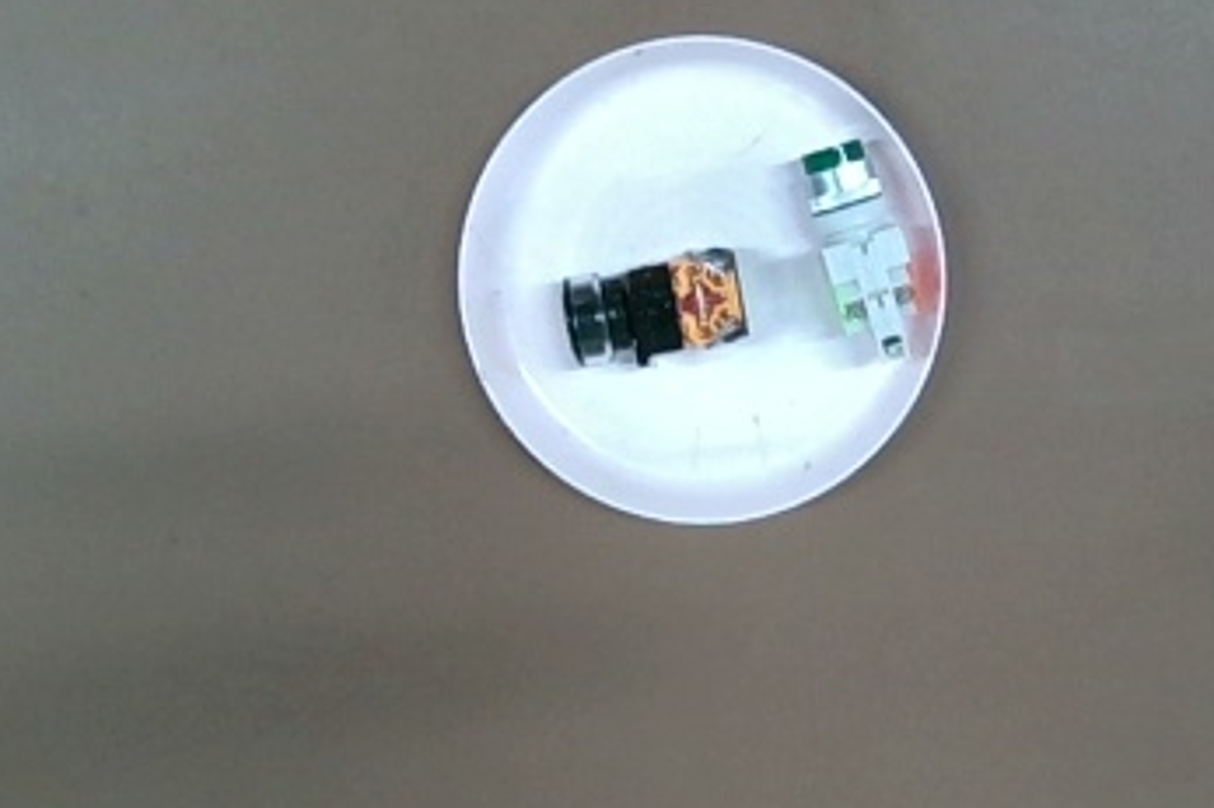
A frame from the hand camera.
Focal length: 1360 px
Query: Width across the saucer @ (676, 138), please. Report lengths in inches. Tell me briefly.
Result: For the saucer @ (676, 138), the width is 7.4 in.
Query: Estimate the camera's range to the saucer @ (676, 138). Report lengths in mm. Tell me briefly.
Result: From where the picture was taken, the saucer @ (676, 138) is about 518 mm away.
